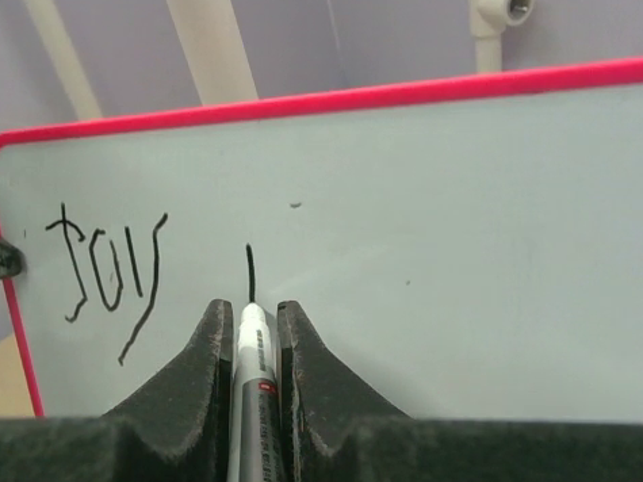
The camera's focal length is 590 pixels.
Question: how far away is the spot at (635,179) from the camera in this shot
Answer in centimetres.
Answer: It's 15.6 centimetres away.

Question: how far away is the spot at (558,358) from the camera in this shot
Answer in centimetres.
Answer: It's 17.4 centimetres away.

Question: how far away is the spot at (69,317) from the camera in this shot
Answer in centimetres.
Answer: It's 25.7 centimetres away.

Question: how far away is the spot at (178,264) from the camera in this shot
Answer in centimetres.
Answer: It's 22.3 centimetres away.

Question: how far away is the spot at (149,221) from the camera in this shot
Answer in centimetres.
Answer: It's 22.5 centimetres away.

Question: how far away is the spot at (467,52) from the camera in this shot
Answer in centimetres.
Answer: It's 66.0 centimetres away.

